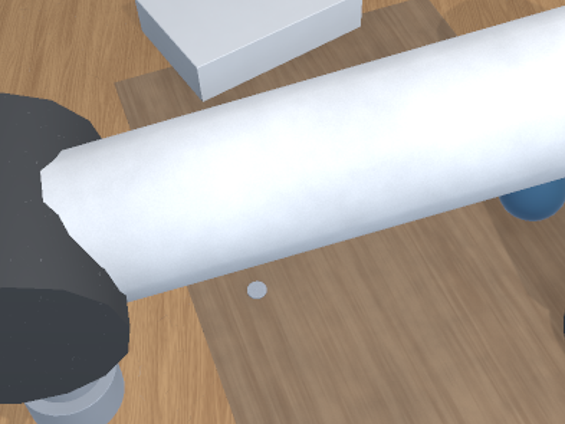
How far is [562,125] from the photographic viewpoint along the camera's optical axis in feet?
1.150

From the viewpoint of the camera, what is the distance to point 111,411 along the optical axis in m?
0.507

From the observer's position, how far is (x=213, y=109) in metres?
0.375

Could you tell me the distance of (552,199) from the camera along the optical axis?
0.720 metres

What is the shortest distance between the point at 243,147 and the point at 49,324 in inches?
4.68

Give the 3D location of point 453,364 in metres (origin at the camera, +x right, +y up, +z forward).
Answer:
(0.152, -0.135, 0.676)

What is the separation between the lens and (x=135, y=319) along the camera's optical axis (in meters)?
0.716

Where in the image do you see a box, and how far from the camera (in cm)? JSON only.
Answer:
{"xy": [249, 13], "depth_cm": 89.4}

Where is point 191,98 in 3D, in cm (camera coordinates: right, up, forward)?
(-10.5, 13.2, 88.9)

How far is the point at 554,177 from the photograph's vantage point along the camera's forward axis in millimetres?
378

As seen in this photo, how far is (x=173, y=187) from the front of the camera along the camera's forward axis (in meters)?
0.351

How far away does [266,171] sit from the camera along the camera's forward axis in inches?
13.75
